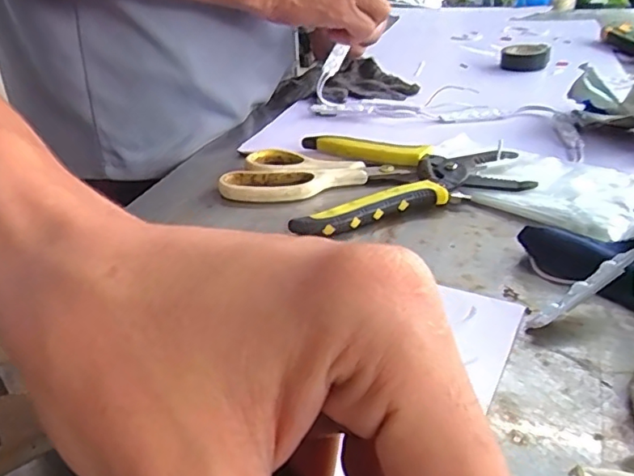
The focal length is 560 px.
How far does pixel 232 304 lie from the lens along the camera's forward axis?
96 millimetres

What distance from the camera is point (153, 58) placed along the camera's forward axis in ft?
1.432

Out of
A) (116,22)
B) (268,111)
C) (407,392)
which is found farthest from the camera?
(268,111)

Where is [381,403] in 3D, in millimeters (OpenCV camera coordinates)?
(10, 26, 89)

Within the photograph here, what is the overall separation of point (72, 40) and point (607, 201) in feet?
1.312

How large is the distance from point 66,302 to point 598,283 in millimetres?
238

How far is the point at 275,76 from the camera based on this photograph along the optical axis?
54.9cm

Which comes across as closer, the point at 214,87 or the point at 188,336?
the point at 188,336

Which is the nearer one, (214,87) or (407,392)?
(407,392)

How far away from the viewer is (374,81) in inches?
23.99

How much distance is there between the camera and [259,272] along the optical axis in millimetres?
98

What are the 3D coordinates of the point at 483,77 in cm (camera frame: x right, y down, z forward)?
(19.5, -18.9, 66.8)

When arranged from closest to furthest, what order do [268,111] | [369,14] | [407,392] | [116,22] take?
[407,392] → [116,22] → [369,14] → [268,111]

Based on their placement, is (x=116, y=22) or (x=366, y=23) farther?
(x=366, y=23)

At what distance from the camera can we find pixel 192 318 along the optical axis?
0.096 metres

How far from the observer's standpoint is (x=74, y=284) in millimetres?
103

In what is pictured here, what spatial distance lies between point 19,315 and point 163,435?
40mm

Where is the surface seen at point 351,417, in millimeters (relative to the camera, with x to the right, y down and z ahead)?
(6, 30, 93)

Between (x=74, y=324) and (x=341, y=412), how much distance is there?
50 mm

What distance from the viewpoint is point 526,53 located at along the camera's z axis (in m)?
0.656

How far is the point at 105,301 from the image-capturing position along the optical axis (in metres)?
0.100

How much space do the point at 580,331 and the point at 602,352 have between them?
0.017 metres

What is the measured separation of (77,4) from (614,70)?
56.4 centimetres
